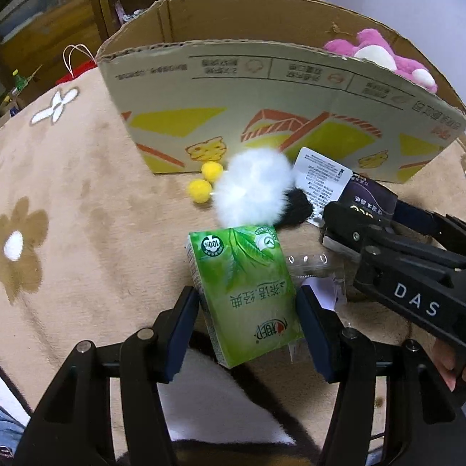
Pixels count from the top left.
(1) Looking through the camera, which side of the white paper tag located at x=321, y=177 does the white fluffy pom-pom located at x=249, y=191 sit on, right or left?
Solution: left
(2) If a bug swapped left and right in a detector, which object would it wrongly call the left one, the green plastic-wrapped tissue pack or the white paper tag located at x=321, y=177?
Solution: the white paper tag
